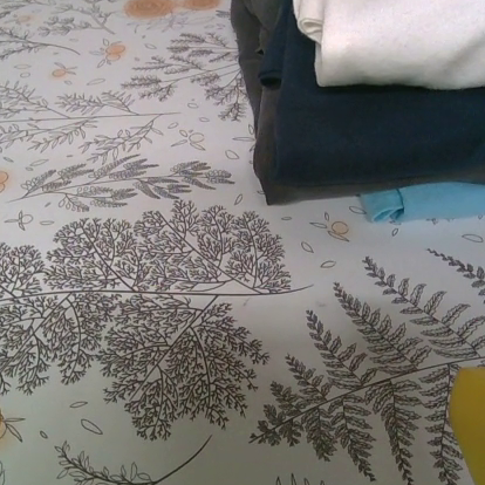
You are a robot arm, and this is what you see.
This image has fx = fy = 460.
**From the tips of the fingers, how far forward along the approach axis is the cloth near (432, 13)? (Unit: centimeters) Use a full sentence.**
The forward distance from the fingertips along the gripper's axis to the cloth near (432, 13) is 9.9 centimetres.

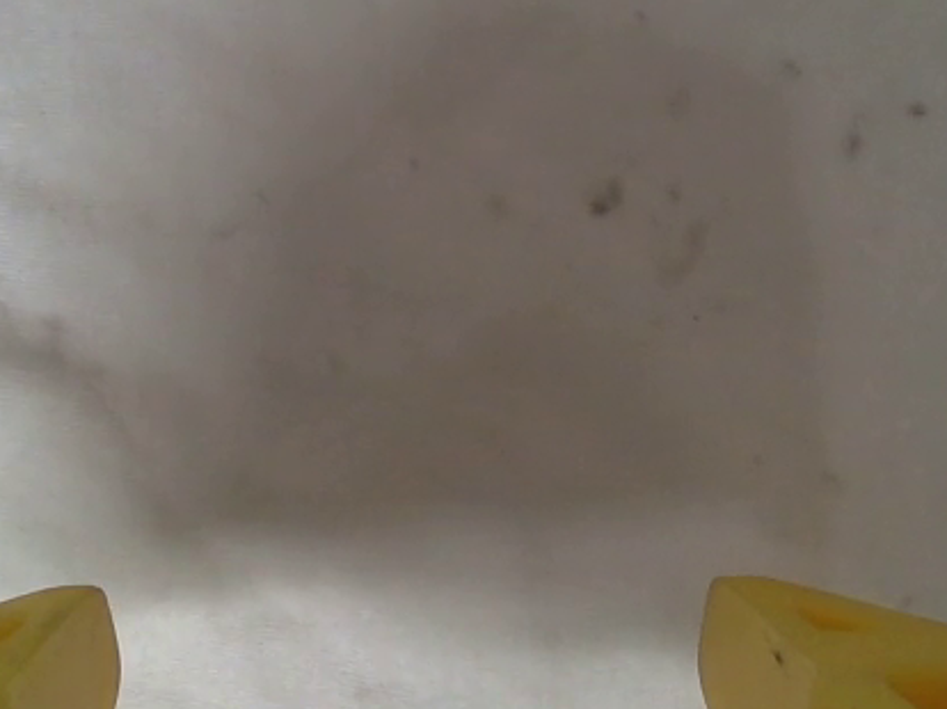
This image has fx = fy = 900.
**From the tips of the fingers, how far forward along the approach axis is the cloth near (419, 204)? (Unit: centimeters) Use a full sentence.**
The forward distance from the fingertips along the gripper's axis to the cloth is 3.7 centimetres.

